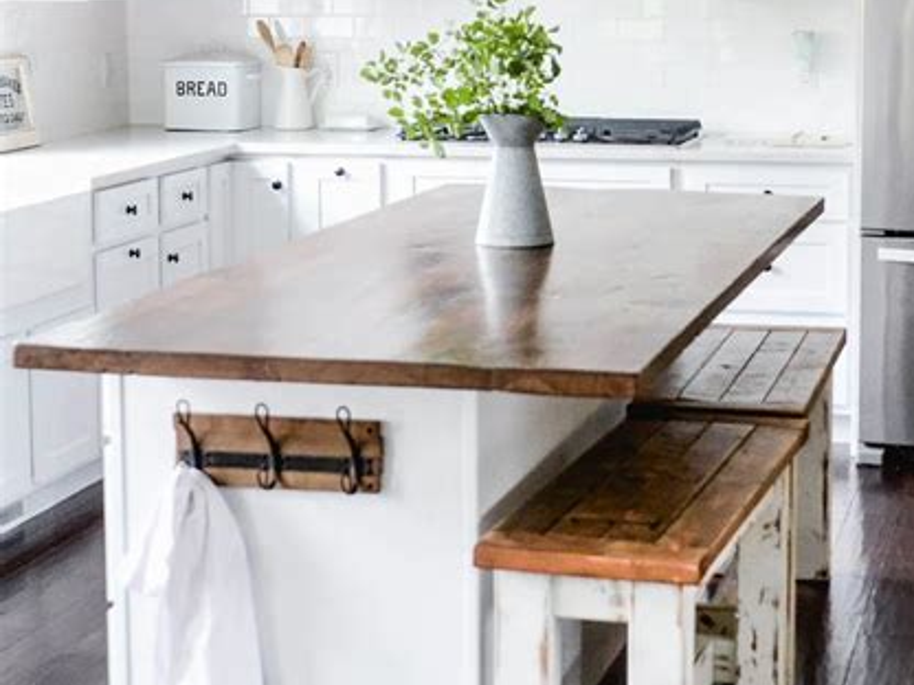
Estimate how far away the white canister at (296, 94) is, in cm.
716.4
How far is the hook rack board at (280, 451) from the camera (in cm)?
341.8
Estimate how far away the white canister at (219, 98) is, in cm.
710.5
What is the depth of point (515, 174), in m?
4.34
